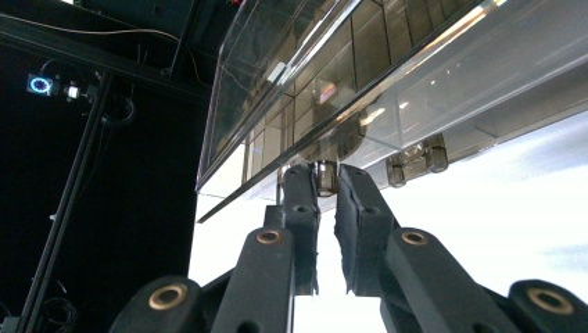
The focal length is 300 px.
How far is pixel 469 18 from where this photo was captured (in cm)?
7.9

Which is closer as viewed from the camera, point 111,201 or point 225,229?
point 225,229

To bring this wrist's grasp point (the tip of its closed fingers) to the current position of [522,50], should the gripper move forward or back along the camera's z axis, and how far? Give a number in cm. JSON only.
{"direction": "back", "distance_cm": 2.4}

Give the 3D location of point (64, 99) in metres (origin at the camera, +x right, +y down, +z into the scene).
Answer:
(-0.857, -0.251, 1.118)

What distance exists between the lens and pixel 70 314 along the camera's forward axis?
0.951m

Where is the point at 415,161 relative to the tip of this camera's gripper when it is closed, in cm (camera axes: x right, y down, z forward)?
(5.5, -0.9, 4.5)

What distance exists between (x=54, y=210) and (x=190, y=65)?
727mm

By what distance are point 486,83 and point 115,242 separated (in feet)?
4.063

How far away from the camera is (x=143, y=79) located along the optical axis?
120.6cm

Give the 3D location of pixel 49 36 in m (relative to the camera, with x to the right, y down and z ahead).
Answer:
(-0.880, -0.467, 1.078)

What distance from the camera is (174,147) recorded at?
126.8 centimetres

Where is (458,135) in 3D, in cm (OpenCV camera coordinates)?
(7.4, -1.4, 13.5)

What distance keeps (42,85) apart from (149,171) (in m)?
0.478

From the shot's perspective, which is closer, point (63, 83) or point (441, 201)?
point (441, 201)

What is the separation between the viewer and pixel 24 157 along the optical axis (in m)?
1.015

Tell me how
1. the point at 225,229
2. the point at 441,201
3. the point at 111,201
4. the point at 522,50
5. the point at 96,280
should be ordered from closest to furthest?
the point at 522,50, the point at 441,201, the point at 225,229, the point at 96,280, the point at 111,201

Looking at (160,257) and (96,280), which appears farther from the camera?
(160,257)

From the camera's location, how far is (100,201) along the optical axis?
1.083m

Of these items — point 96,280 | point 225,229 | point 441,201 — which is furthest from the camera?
point 96,280

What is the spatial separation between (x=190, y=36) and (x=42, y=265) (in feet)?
3.024

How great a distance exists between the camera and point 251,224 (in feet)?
1.274

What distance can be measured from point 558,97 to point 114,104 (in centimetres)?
137.3

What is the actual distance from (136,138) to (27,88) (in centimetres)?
38.7

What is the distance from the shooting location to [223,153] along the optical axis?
0.542 feet

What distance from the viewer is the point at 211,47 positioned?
1209 millimetres

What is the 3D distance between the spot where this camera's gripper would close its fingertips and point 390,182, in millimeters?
76

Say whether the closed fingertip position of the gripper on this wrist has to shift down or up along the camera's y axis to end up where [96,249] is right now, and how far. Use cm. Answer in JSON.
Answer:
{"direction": "down", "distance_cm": 28.0}
